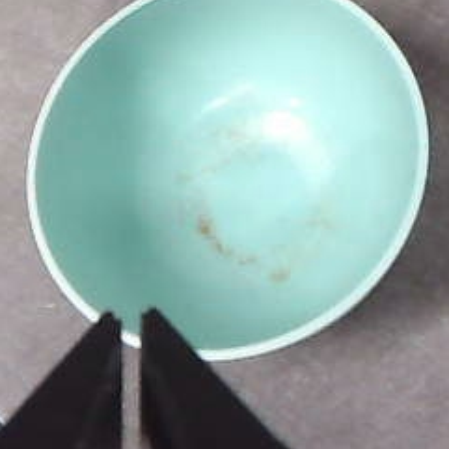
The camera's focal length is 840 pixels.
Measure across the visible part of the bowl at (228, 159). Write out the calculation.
Physical span ≈ 12.0 cm
Edge pixels: (46, 99), (413, 222)
Span in the image = √((413 - 46)² + (222 - 99)²) = 387 px
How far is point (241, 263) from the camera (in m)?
0.287
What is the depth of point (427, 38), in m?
0.293
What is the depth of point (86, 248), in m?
0.275
